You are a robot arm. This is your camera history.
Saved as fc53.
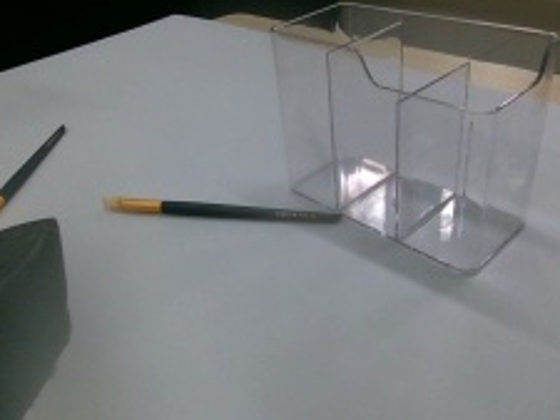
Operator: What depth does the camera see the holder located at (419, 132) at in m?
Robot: It's roughly 0.233 m from the lens.
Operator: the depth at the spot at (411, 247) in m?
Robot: The depth is 0.273 m.
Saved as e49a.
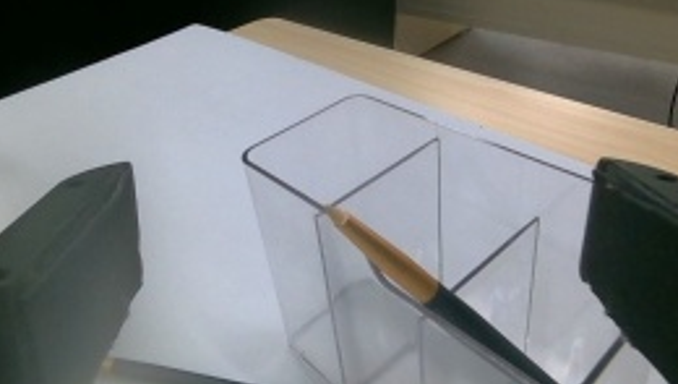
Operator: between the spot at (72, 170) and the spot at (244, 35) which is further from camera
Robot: I think the spot at (244, 35).
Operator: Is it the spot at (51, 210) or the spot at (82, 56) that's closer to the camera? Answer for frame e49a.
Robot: The spot at (51, 210) is the nearer one.
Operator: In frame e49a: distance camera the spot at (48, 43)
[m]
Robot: It's 0.816 m away.
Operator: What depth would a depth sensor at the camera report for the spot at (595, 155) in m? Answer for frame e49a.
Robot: Looks like 0.377 m.
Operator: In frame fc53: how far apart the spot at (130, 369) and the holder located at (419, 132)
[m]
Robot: Best guess: 0.160 m.
